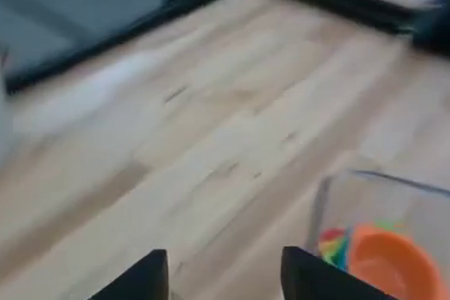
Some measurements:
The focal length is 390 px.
Left or right of the gripper: the orange cup located at (x=393, y=266)? Right
Up or down from the gripper's aim in the wrist cam: how far to the orange cup located at (x=393, y=266)? No need to be exact. Down: 8 centimetres
What is the forward (approach-axis) distance from the jaw tips to the orange cup located at (x=393, y=266)? No need to be exact. Approx. 14 centimetres
